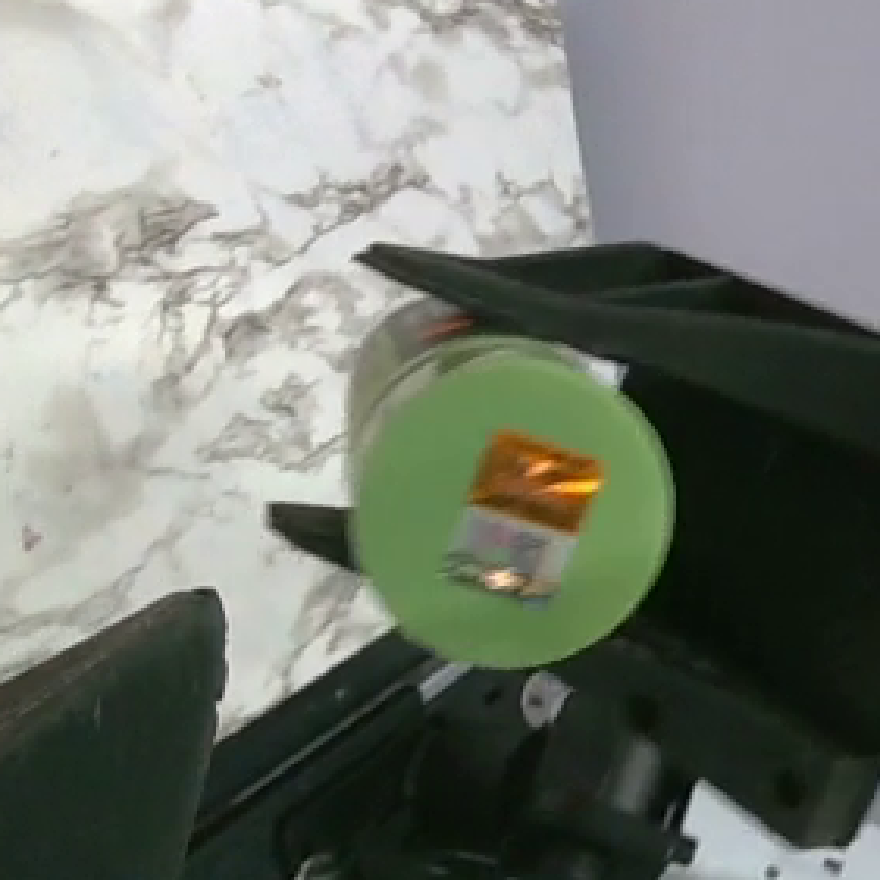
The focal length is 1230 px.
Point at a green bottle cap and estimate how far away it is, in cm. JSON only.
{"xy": [508, 486], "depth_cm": 18.8}
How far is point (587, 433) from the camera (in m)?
0.189
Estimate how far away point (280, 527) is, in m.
0.241
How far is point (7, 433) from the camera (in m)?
0.421
